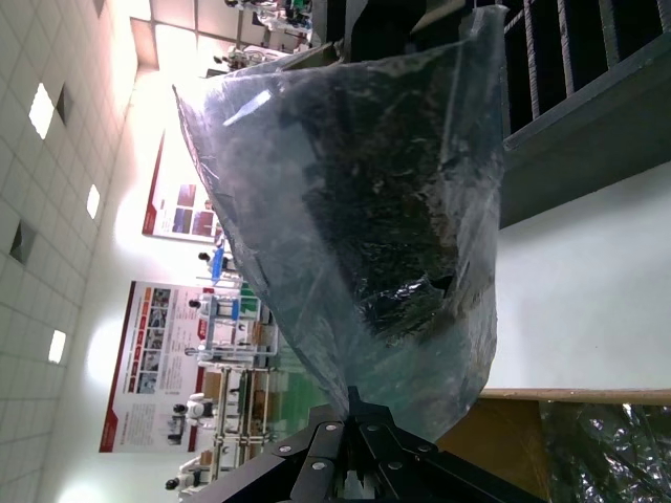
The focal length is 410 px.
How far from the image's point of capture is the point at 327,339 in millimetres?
147

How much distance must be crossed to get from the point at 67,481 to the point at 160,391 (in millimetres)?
1631

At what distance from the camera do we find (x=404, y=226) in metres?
0.15

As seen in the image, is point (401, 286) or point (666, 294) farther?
point (666, 294)

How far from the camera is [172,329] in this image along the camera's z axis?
604.2 centimetres

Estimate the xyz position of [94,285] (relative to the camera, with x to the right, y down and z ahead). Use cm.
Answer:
(-354.3, 53.7, 608.4)

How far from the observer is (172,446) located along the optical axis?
5.81 meters

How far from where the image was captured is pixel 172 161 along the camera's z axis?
6.63 m

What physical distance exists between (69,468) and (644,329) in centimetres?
710.8

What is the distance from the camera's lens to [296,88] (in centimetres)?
13.1

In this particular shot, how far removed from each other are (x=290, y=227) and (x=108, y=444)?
691.3 centimetres

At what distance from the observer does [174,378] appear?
5894 millimetres

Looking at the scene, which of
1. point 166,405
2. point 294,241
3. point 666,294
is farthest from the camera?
point 166,405

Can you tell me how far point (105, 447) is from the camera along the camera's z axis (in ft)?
18.59

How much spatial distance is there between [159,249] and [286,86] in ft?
22.19

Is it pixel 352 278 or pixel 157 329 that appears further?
pixel 157 329

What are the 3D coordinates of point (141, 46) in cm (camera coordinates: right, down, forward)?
(-318.2, -337.1, 676.3)

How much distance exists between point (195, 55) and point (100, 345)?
4.88 meters

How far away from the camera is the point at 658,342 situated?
1.150 ft

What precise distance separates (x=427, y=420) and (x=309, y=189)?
10.6 centimetres

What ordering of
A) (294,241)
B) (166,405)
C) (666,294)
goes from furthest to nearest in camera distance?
(166,405), (666,294), (294,241)

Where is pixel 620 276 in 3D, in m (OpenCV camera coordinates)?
(0.277, 0.026, 0.393)

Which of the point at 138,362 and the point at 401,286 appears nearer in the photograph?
the point at 401,286
